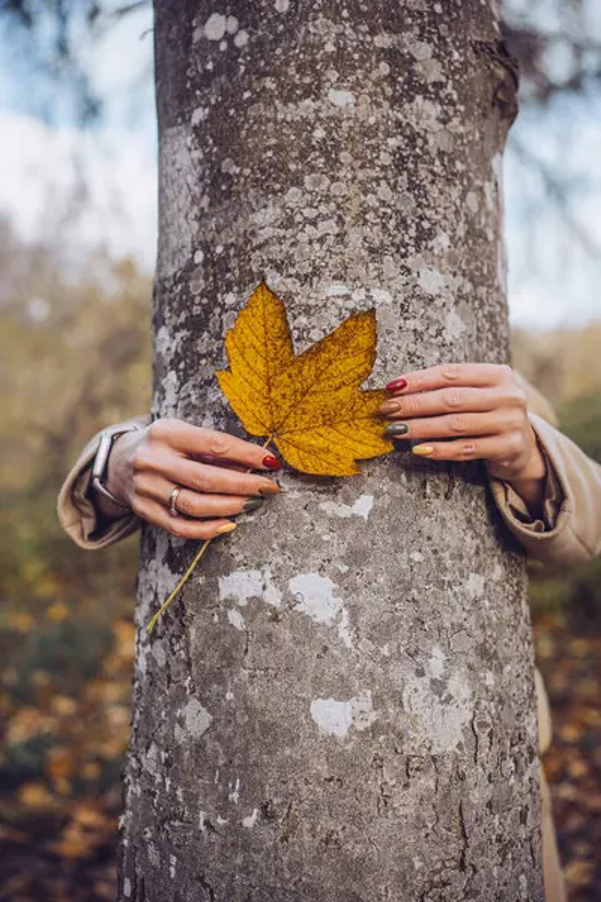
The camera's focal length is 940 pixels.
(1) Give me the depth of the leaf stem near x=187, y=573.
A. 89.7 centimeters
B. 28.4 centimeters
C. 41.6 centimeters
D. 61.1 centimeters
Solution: A. 89.7 centimeters
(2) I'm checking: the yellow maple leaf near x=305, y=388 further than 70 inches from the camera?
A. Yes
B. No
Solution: B. No
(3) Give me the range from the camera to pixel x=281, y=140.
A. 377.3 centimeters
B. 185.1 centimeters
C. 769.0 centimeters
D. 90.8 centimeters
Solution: D. 90.8 centimeters
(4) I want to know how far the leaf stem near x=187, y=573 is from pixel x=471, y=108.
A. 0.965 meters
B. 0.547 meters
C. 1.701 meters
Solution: B. 0.547 meters
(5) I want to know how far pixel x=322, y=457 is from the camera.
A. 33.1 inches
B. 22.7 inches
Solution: A. 33.1 inches
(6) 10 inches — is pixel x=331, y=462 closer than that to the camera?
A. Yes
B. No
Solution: B. No
